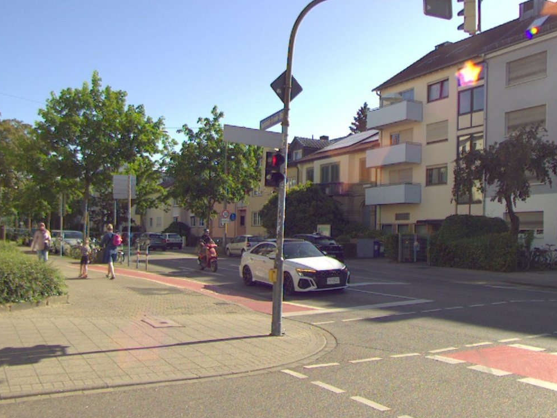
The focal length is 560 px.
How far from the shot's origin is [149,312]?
1022cm

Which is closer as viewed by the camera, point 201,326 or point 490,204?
point 201,326

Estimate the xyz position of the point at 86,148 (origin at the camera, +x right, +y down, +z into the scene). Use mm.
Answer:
(-10812, -3245, 31376)

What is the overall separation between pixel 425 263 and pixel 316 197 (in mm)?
15508

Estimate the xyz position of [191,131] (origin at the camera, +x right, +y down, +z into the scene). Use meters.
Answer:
(-6.60, -5.61, 42.50)

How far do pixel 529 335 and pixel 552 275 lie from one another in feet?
45.3

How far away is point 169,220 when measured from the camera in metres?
76.4

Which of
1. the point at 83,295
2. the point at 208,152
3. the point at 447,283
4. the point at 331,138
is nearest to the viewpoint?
the point at 83,295

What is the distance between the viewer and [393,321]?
1000 cm

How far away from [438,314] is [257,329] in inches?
148

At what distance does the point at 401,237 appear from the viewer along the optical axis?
2957cm

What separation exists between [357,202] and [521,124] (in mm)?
19166

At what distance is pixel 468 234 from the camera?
85.0 ft

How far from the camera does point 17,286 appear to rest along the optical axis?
10.4 m

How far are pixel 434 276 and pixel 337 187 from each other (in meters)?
26.0

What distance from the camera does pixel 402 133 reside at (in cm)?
4021

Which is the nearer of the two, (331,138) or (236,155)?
(236,155)

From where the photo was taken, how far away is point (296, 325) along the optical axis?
9438mm

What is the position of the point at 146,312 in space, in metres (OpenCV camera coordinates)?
(-2.45, 1.84, 10.19)

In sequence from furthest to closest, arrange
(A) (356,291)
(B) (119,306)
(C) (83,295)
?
(A) (356,291)
(C) (83,295)
(B) (119,306)

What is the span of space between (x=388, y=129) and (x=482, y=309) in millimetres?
31689

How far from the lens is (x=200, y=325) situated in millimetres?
9207

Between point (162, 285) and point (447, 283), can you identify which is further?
point (447, 283)
